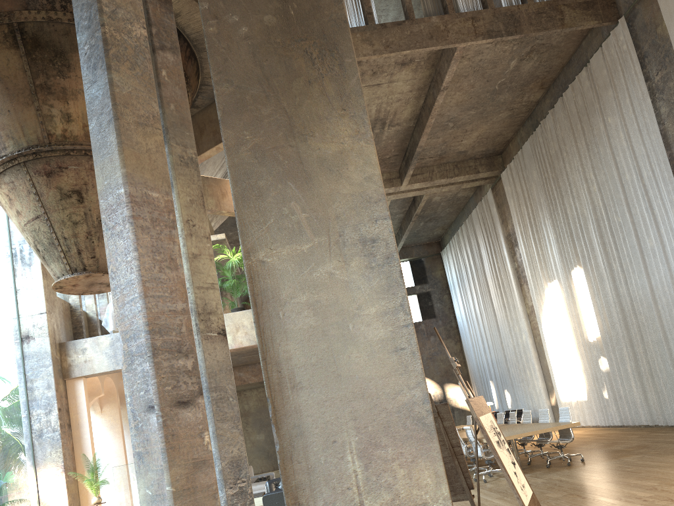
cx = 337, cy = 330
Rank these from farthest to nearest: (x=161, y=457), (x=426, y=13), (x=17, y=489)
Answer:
(x=17, y=489), (x=426, y=13), (x=161, y=457)

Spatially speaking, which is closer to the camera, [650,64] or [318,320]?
[318,320]

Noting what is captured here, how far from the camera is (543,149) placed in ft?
54.0

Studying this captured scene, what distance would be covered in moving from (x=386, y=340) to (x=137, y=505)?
4416 cm

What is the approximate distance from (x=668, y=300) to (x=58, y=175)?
11.8 m

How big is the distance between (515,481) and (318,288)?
1.90 m

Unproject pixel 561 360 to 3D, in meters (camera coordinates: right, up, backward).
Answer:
(6.82, -0.89, -17.60)

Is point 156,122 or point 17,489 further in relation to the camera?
point 17,489

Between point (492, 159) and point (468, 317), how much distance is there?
8221mm

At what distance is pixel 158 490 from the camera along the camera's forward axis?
10.2ft

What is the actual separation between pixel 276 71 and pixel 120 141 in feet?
4.94

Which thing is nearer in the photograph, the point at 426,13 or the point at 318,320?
the point at 318,320

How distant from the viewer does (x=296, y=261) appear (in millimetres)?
4081

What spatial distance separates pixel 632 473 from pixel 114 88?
842 cm

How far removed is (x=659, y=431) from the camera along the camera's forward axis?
13.0 m

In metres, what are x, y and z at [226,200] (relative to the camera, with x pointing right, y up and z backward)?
(-2.03, 2.41, -10.68)

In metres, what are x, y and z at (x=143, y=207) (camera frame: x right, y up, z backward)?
(-1.12, 0.72, -3.36)

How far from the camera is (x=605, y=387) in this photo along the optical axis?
1553 centimetres

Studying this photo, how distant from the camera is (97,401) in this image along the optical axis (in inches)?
501

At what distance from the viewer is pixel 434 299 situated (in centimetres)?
2856

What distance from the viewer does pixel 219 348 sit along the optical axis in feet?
17.0

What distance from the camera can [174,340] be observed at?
10.8 ft

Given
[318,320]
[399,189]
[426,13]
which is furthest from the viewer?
[399,189]
